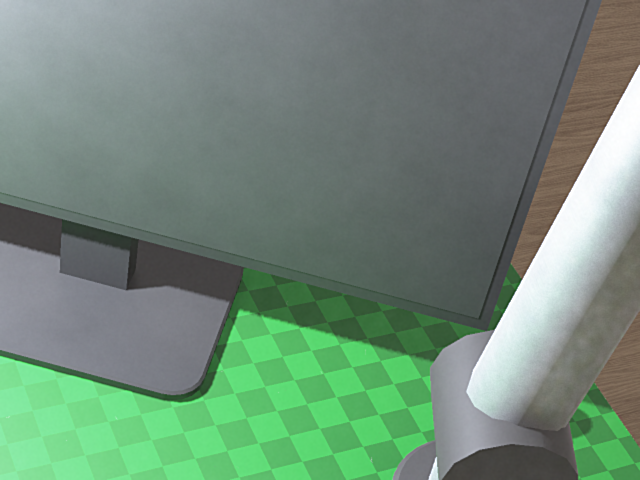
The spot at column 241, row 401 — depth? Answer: 1069 mm.
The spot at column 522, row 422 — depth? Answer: 882 mm.
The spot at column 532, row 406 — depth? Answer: 871 mm.
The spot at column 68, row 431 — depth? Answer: 1023 mm.
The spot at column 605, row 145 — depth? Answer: 771 mm.
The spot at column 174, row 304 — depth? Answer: 1117 mm.
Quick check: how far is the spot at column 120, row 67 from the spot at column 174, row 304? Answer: 229 mm.
